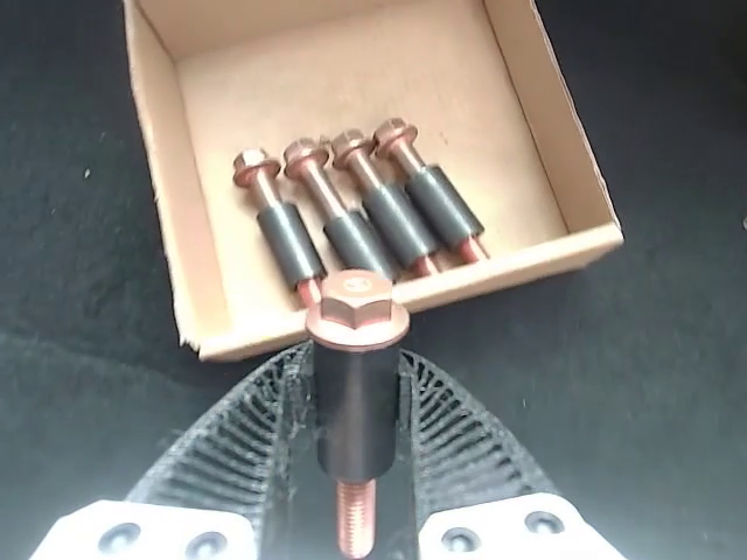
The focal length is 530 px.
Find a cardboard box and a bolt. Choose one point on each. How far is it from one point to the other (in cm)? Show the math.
Cardboard box: pixel (235, 75), depth: about 26.3 cm
Bolt: pixel (305, 156), depth: about 23.7 cm
Offset in the image plane: about 5.9 cm
Depth offset = 26.3 - 23.7 = 2.6 cm
Straight-line distance = sqrt(offset in the image plane^2 + depth offset^2) = sqrt(5.9^2 + 2.6^2) = 6.4 cm
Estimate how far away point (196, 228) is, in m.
0.224
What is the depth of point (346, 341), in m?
0.111
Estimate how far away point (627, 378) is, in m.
0.221
